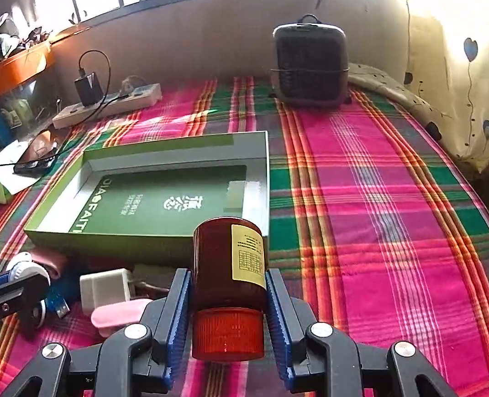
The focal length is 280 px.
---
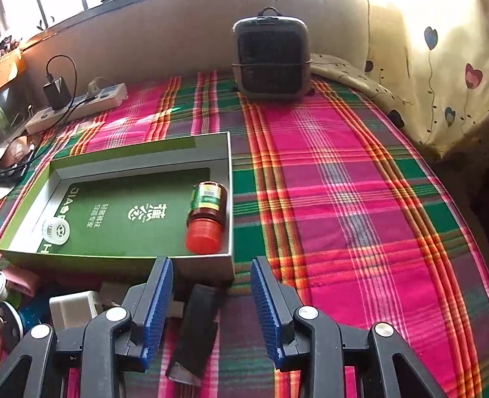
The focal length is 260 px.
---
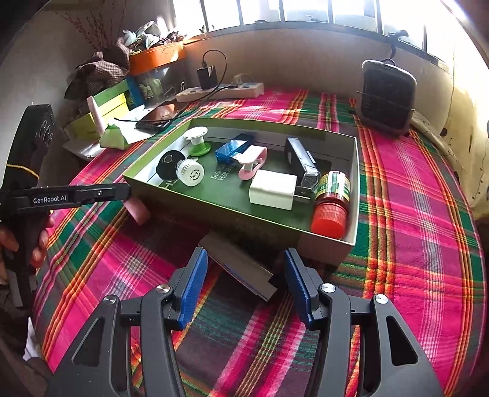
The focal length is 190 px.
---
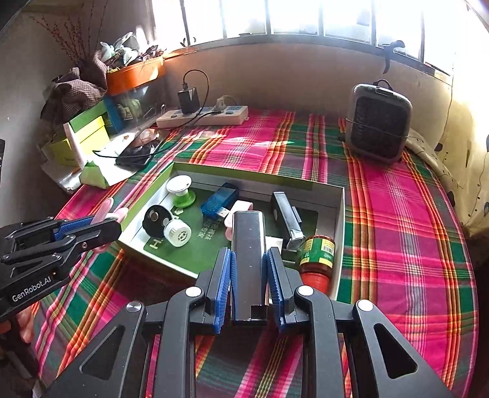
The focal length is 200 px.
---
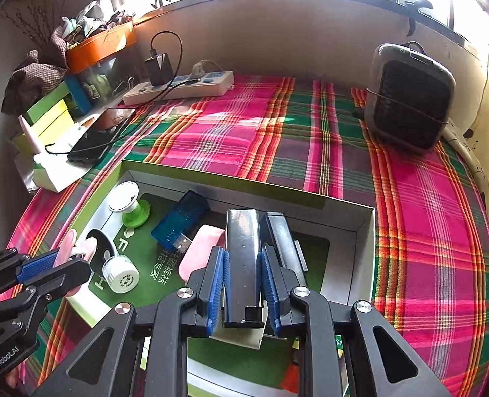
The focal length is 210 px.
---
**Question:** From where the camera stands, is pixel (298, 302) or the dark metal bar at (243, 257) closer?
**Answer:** Pixel (298, 302).

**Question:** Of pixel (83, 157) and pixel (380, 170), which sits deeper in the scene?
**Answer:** Pixel (83, 157).

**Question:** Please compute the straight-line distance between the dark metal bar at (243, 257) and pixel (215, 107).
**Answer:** Approx. 265 millimetres.

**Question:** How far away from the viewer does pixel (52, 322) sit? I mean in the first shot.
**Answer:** Approx. 183 millimetres.

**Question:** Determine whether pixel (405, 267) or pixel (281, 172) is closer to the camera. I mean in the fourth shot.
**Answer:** Pixel (405, 267).

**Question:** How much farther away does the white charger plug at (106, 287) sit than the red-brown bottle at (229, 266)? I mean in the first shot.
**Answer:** Approx. 81 millimetres.

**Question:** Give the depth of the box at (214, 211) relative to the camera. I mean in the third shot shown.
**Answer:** Approx. 146 millimetres.

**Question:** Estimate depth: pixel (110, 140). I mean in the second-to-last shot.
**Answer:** Approx. 537 millimetres.

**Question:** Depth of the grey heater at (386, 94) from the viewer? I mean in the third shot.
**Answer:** Approx. 214 millimetres.

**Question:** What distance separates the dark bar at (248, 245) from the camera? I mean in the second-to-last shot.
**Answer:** Approx. 122 millimetres.

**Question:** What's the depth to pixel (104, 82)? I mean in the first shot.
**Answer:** Approx. 633 millimetres.

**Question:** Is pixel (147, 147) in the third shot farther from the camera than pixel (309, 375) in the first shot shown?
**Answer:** Yes.

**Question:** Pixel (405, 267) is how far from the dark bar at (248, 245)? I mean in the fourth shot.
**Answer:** Approx. 193 millimetres.

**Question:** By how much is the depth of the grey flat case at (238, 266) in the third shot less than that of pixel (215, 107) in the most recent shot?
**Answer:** 173 millimetres.

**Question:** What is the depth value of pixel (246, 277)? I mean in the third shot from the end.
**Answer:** Approx. 128 millimetres.

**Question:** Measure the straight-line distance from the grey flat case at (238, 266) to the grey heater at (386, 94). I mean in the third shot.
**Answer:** Approx. 359 millimetres.

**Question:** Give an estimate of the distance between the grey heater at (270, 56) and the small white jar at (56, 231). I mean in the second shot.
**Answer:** Approx. 357 millimetres.

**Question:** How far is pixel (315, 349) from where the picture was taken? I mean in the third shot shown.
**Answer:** Approx. 93 millimetres.

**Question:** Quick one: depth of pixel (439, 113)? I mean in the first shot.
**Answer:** Approx. 438 millimetres.

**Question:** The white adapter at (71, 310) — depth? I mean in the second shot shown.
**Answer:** Approx. 148 millimetres.

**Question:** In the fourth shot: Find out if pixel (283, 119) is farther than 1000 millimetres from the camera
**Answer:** No.

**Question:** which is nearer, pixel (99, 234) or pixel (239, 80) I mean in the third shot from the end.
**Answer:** Pixel (99, 234).

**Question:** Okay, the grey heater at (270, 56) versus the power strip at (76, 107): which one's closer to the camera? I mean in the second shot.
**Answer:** The grey heater.

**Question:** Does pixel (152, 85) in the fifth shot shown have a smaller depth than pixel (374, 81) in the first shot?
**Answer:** Yes.

